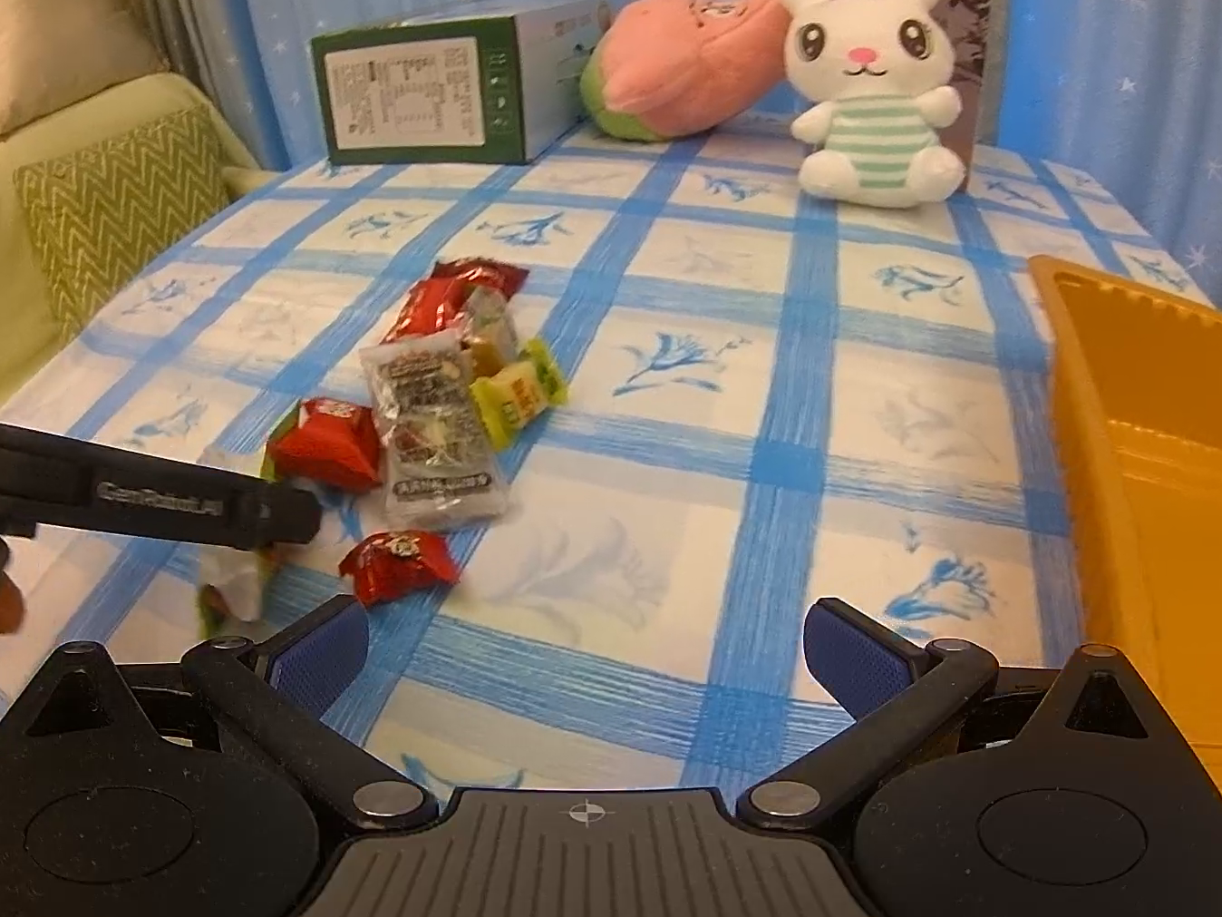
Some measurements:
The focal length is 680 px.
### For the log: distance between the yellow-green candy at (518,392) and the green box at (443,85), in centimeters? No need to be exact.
Roughly 36 cm in a straight line.

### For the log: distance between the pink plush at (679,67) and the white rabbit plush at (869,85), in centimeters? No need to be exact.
Roughly 16 cm in a straight line.

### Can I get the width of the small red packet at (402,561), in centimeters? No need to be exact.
I'd say 2 cm.

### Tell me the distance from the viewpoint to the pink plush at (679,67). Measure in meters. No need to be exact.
I'd say 0.48 m.

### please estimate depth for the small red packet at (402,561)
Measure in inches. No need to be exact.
I'd say 9 in.

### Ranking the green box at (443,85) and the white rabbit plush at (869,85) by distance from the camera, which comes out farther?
The green box sits farther back.

